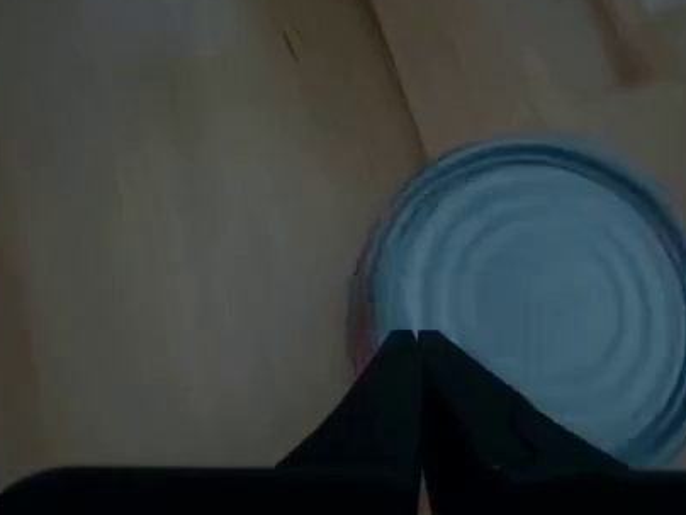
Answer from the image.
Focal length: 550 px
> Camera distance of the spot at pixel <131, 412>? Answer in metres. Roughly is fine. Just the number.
0.15
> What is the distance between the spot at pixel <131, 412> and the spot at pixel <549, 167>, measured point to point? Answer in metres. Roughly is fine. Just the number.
0.13
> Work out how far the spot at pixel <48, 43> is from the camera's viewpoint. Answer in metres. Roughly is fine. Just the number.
0.18
